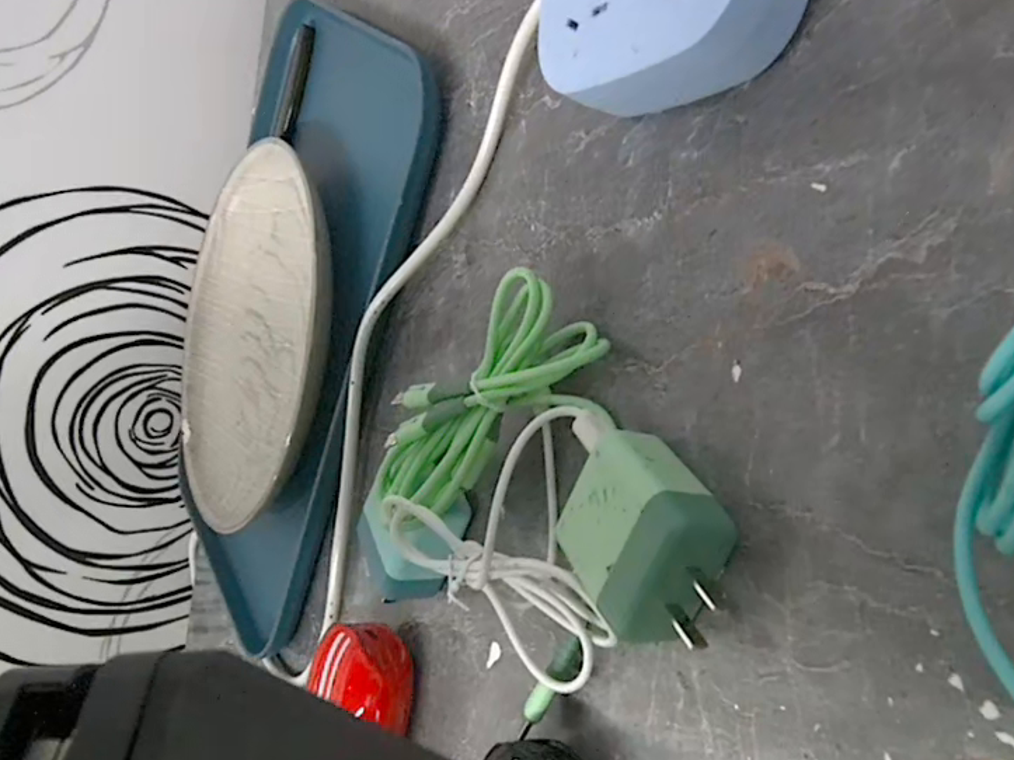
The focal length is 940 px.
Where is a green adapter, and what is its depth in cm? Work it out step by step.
Location: (645, 532)
Endpoints: (561, 512), (722, 568)
Apparent span = sqrt((722 - 561)^2 + (568 - 512)^2) = 170 px
Physical span ≈ 5.1 cm
Distance from the camera = focal length * physical span / apparent span = 940 * 5.1 / 170 = 28.2 cm
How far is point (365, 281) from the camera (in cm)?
45.6
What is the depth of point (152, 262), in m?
0.664
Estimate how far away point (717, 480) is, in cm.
27.5
